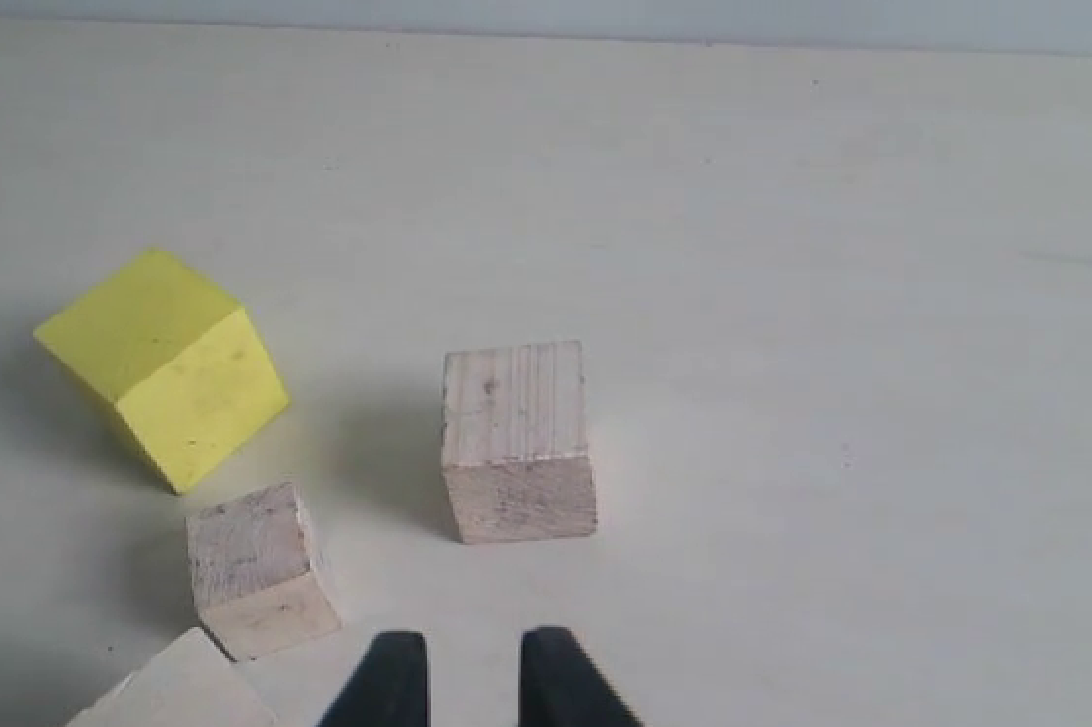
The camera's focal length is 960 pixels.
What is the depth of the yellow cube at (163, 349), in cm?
37.6
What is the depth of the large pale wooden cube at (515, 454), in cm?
34.5
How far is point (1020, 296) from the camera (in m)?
0.375
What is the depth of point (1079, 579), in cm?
30.5
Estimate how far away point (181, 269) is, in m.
0.385
